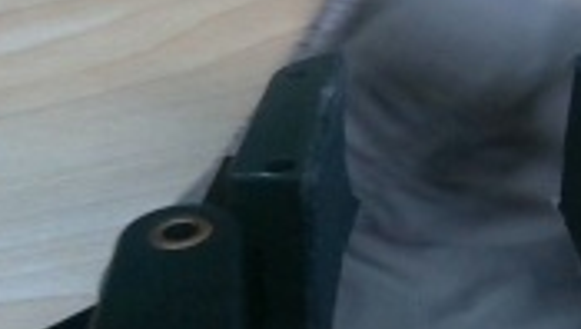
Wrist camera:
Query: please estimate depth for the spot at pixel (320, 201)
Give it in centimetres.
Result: 8.2 centimetres.
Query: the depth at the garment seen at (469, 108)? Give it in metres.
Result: 0.202 metres.
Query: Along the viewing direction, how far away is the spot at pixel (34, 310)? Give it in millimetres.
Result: 181 millimetres.
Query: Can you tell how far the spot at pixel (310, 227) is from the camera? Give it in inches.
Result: 3.1 inches.
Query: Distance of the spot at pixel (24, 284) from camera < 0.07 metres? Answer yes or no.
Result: No.
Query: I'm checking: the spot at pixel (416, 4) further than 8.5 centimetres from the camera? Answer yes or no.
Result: Yes.
